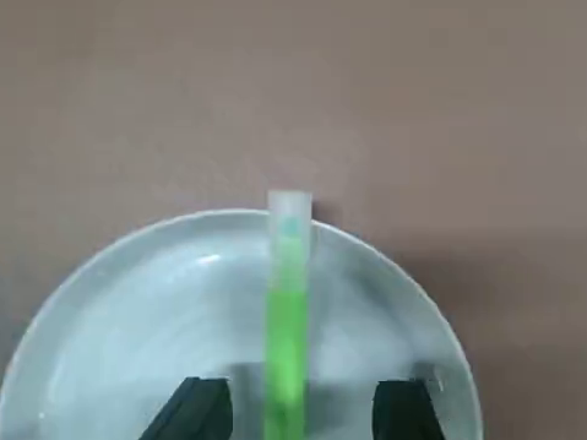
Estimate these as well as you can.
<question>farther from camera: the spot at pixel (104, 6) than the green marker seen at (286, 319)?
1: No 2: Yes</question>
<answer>2</answer>
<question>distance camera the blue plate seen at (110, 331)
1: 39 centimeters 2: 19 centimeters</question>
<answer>2</answer>
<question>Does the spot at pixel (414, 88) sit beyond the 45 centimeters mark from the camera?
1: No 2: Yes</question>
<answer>1</answer>
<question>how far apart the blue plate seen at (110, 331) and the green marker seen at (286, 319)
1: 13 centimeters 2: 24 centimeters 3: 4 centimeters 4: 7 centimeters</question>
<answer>4</answer>
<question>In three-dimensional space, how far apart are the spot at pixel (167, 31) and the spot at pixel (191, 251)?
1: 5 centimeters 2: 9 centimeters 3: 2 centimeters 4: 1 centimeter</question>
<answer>2</answer>
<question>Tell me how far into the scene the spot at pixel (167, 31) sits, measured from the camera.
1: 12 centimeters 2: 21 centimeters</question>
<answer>2</answer>
